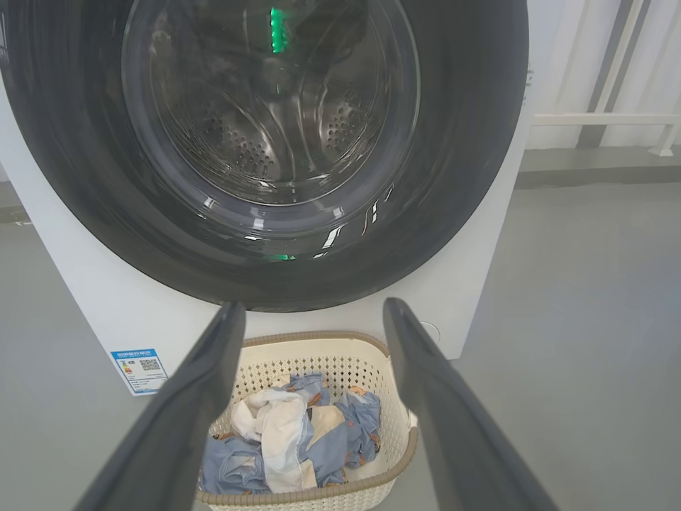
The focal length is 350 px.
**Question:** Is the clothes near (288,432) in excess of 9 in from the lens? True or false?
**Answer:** true

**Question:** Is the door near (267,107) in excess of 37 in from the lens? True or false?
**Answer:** false

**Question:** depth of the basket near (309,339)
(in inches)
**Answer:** 20.5 in

